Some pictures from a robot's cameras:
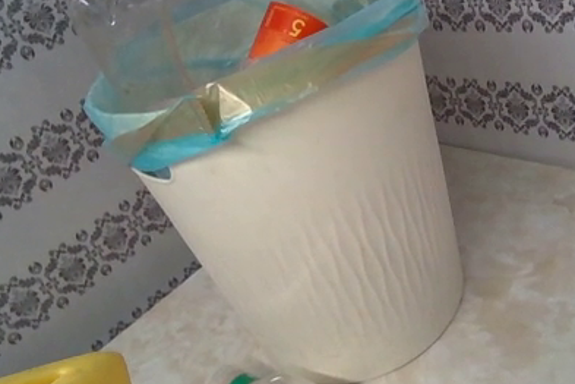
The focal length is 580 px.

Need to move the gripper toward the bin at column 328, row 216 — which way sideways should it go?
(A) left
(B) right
(A) left
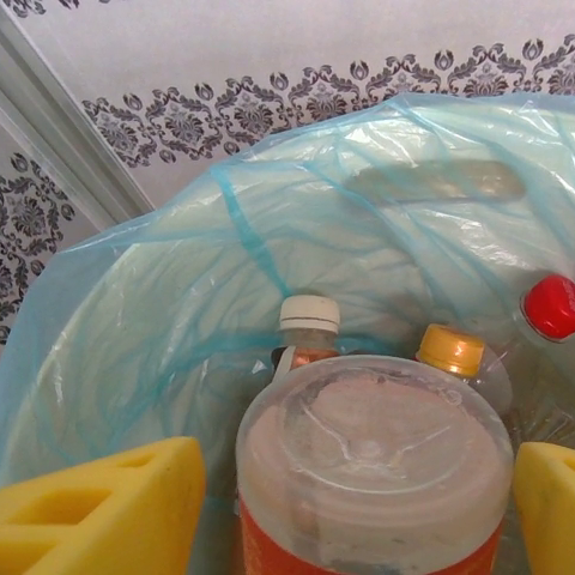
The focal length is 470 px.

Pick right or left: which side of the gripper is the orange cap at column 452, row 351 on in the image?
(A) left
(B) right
(B) right
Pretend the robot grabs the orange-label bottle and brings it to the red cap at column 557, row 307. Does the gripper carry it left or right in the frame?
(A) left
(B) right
(B) right
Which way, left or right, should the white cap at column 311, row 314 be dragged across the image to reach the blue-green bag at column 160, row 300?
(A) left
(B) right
(A) left
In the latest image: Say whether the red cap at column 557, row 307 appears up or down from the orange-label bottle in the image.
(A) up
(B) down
(A) up
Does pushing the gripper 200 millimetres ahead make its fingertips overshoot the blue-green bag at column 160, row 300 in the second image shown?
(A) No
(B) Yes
(B) Yes
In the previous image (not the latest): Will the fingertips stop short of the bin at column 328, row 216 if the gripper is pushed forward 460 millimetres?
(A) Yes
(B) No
(B) No
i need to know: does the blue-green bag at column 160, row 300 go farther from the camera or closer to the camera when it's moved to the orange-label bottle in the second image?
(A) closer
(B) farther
(A) closer
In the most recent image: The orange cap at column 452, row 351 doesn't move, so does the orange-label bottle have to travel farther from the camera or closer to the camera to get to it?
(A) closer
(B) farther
(B) farther
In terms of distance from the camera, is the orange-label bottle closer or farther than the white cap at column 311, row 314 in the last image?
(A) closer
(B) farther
(A) closer
